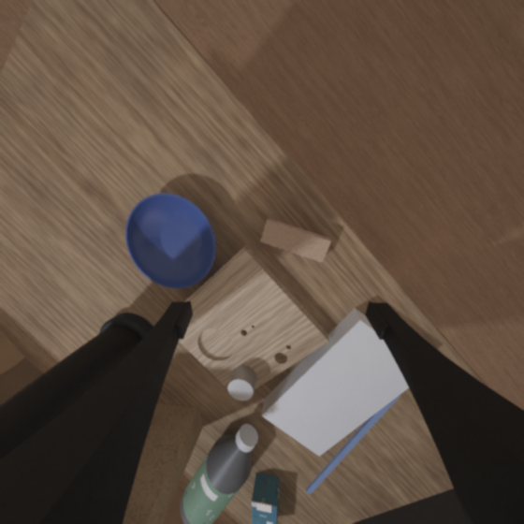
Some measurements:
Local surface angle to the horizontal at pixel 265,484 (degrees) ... 90
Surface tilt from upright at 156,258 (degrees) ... 55
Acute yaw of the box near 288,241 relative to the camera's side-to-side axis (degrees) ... 17
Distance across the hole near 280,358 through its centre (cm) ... 1.7
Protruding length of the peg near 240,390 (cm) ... 2.6
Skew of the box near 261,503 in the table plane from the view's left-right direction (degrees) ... 90
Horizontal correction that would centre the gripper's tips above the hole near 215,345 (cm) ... 17.4
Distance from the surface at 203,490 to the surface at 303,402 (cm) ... 20.8
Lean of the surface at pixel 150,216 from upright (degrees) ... 51
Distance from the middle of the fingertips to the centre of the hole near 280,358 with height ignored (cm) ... 15.3
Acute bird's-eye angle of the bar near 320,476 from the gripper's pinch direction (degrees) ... 65
